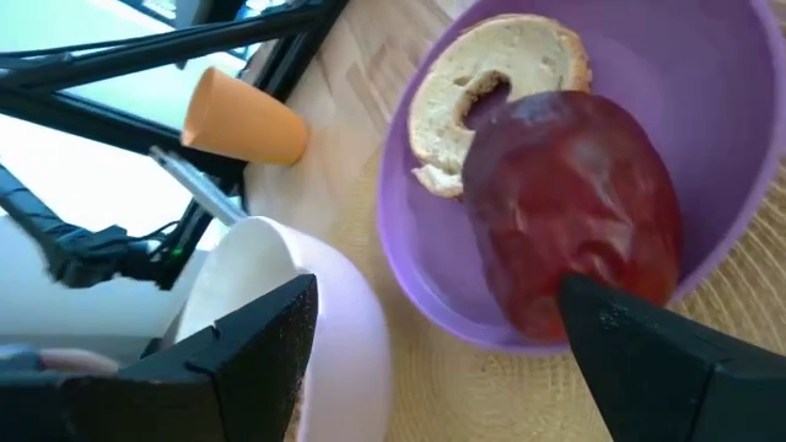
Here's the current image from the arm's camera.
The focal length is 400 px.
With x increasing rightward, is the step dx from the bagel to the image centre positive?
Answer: No
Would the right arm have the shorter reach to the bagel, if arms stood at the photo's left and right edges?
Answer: Yes
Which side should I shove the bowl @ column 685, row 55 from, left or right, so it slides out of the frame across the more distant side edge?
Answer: Right
